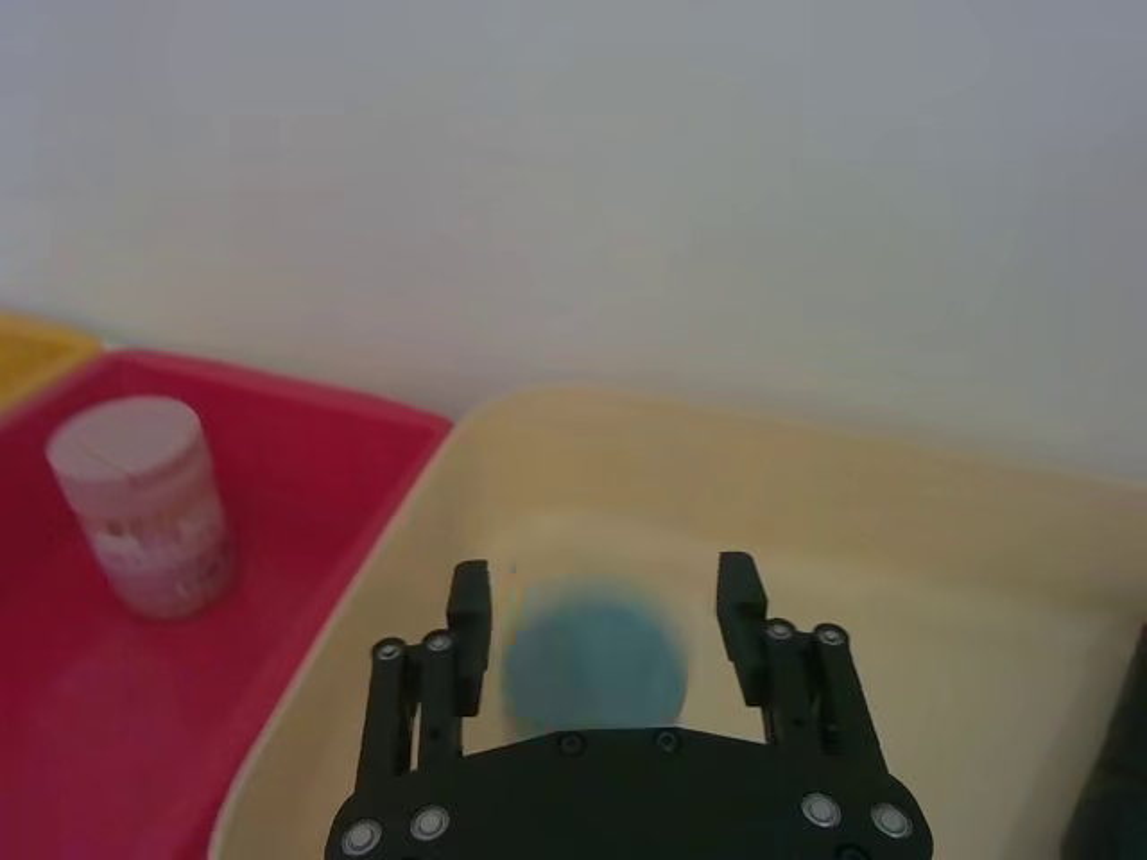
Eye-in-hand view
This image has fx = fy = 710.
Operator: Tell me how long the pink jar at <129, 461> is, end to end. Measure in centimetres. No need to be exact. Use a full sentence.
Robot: The real-world length of the pink jar at <129, 461> comes to approximately 9 cm.
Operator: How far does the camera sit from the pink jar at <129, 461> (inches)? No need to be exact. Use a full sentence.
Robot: The pink jar at <129, 461> lies at roughly 10 in from the camera.
